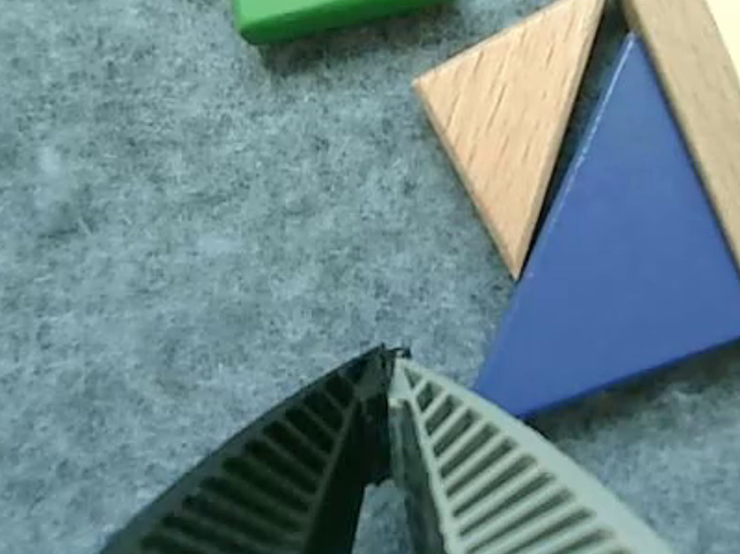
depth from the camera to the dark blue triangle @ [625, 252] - 0.12 m
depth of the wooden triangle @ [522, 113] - 0.12 m
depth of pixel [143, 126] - 0.14 m
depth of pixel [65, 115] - 0.14 m
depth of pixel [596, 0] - 0.12 m
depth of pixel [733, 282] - 0.12 m
